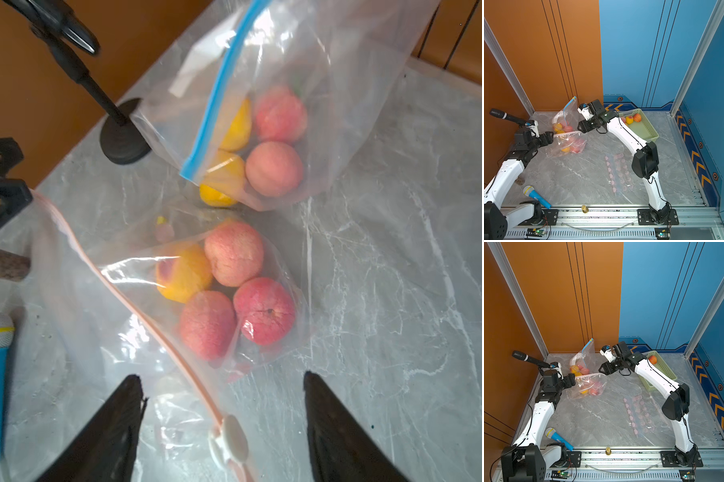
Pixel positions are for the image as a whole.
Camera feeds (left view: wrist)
I need to line up with the peaches near <235, 252>. How far sideways? 1.1 cm right
How much approach distance remains between the fingertips and the peaches near <235, 252>? 18.3 cm
